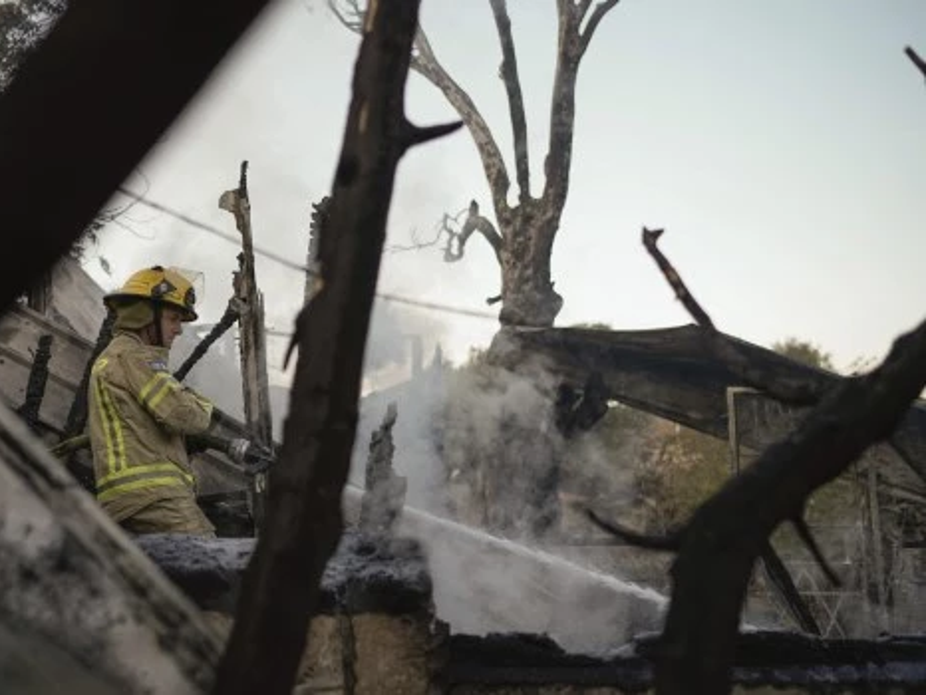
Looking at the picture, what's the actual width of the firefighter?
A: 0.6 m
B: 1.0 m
A

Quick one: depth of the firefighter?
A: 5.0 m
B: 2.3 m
A

